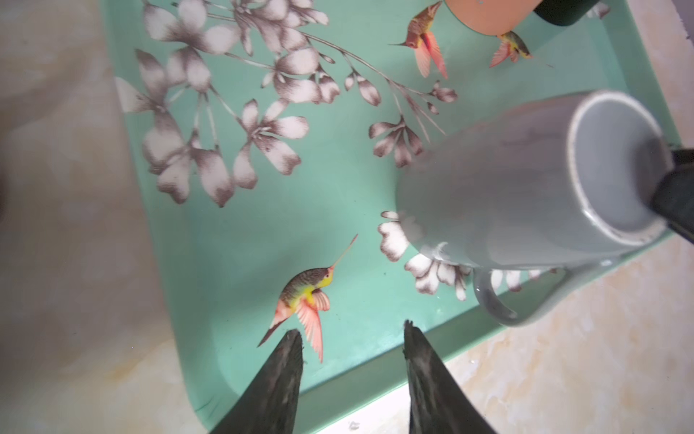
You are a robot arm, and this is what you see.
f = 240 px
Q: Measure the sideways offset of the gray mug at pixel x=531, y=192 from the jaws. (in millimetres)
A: right 67
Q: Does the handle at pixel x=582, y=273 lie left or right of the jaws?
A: right
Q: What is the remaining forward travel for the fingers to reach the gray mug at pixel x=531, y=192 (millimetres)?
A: 21
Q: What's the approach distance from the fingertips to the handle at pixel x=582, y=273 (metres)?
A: 0.017
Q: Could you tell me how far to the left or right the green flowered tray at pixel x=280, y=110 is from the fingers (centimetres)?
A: left 4.8
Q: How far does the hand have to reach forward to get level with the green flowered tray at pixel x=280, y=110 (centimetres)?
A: 11.3
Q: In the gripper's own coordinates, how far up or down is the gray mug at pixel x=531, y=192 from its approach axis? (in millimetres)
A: up 52
